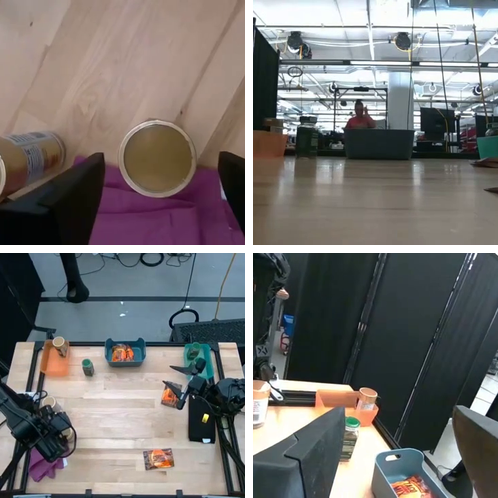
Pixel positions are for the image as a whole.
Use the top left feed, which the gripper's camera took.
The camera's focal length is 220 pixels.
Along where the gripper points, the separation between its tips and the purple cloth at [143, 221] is 9.5 cm.
